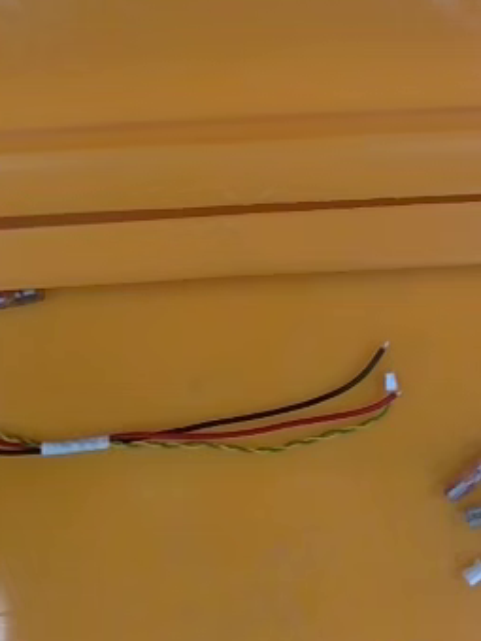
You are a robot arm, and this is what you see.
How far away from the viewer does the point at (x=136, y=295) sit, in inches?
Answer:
9.7 inches
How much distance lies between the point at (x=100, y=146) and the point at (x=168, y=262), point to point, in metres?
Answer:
0.036 metres
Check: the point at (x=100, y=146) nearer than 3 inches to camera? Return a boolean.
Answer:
false
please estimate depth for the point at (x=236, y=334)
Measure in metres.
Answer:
0.250 metres
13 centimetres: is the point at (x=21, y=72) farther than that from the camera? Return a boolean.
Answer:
true
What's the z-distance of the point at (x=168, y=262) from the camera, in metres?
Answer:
0.178 metres
